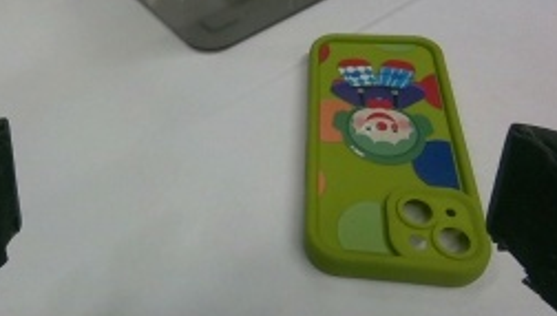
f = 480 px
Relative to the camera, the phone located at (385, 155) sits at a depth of 9.5 inches.
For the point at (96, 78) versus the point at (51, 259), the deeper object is the point at (96, 78).
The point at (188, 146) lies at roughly 10.1 inches from the camera.
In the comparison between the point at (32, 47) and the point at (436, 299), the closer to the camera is the point at (436, 299).
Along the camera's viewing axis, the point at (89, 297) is 8.0 inches out.
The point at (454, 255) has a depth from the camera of 8.2 inches.
